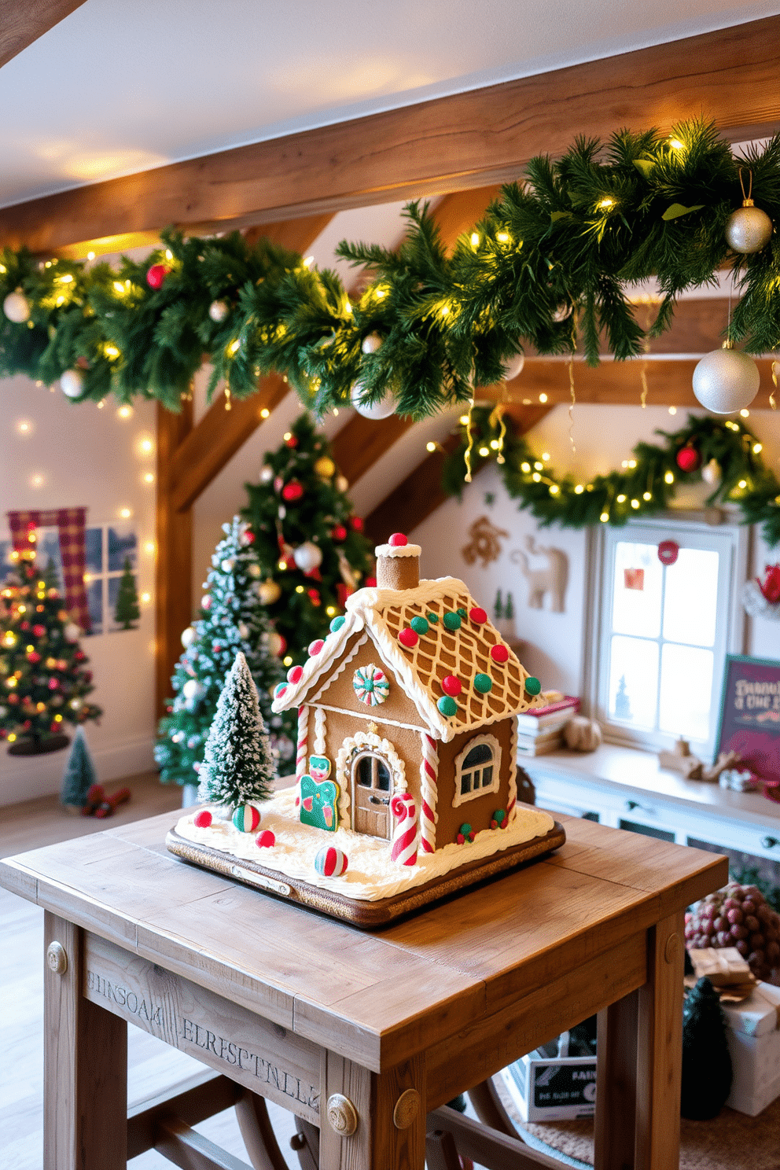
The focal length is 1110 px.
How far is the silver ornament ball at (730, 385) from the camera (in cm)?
207.8
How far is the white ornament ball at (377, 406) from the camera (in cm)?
264.1
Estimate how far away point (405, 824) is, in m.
1.861
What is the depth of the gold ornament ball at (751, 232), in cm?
197.2
